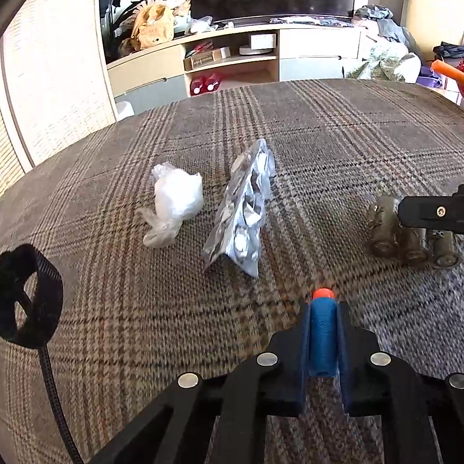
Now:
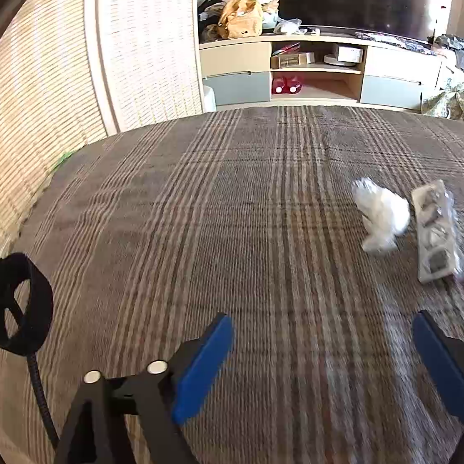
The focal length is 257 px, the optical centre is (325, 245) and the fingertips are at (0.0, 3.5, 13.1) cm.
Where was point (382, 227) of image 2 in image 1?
[161, 217]
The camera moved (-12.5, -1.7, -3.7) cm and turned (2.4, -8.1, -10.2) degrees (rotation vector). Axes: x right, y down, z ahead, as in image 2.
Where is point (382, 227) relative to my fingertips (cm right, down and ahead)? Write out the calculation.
Same point in image 1: (161, 217)
Lens distortion: too large to triangulate
Depth by eye ≈ 18.6 cm
Right of the camera ≈ 4.3 cm
Down from the camera ≈ -1.4 cm
From the fingertips = (right, down, depth) − fingertips = (4.3, -1.4, 18.6) − (0.0, 3.5, 13.1) = (4.3, -4.9, 5.5) cm
Between the fingers? no
